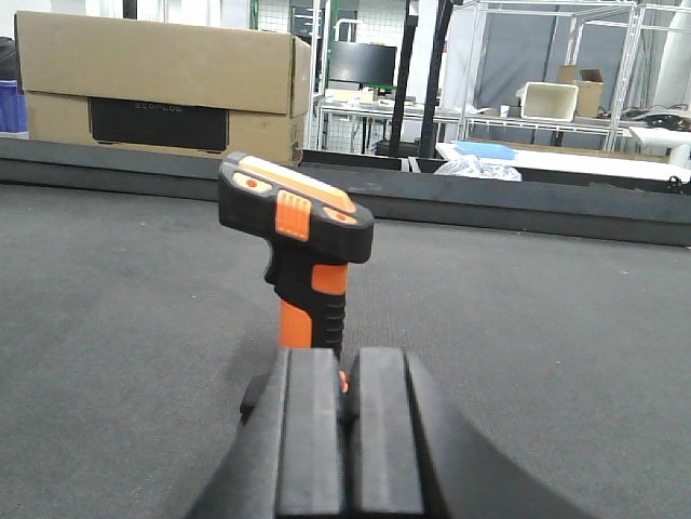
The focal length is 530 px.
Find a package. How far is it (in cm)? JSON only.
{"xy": [109, 81], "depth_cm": 92.0}
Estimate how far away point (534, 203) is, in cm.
91.2
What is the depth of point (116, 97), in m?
0.929
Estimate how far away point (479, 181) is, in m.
0.913
